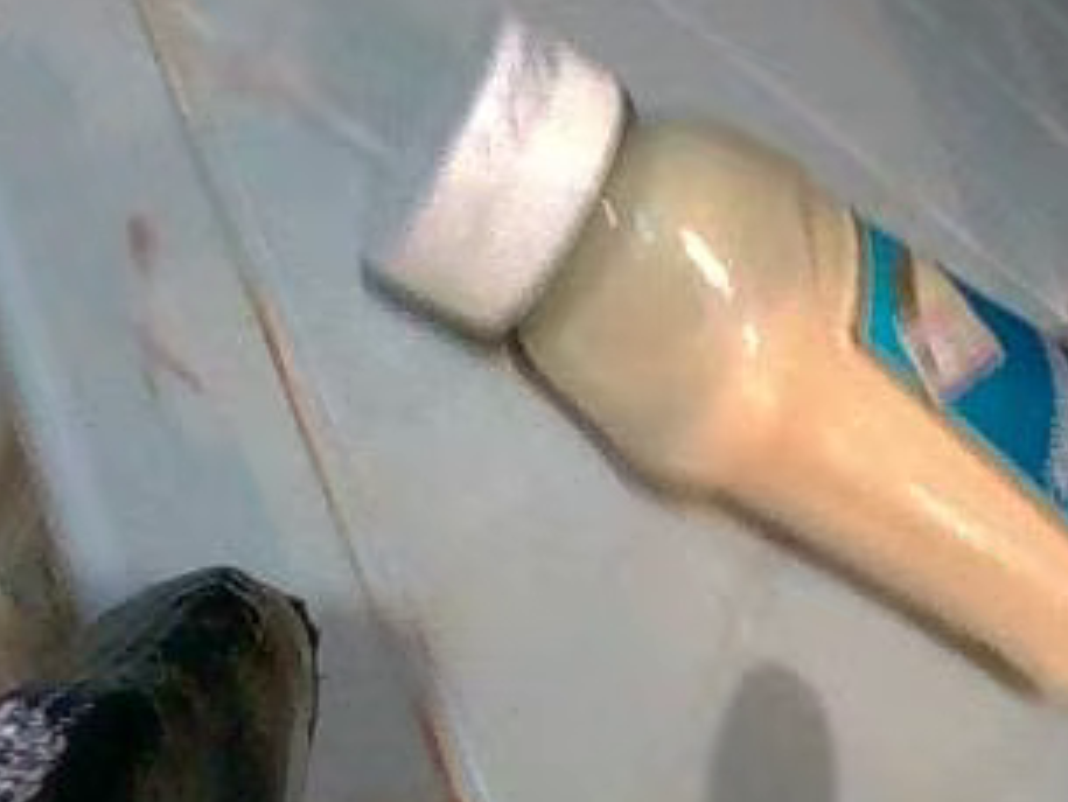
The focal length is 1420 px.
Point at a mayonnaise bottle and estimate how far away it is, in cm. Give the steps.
Position in the image: (828, 393)
Endpoints: (747, 514), (894, 239)
Apparent size = √((894 − 747)² + (514 − 239)²) = 312 px
Physical size ≈ 4.5 cm
Distance from the camera = focal length × physical size / apparent size = 1420 × 4.5 / 312 = 20.5 cm
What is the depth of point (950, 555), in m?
0.197
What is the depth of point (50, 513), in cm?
15.1
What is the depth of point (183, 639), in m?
0.085
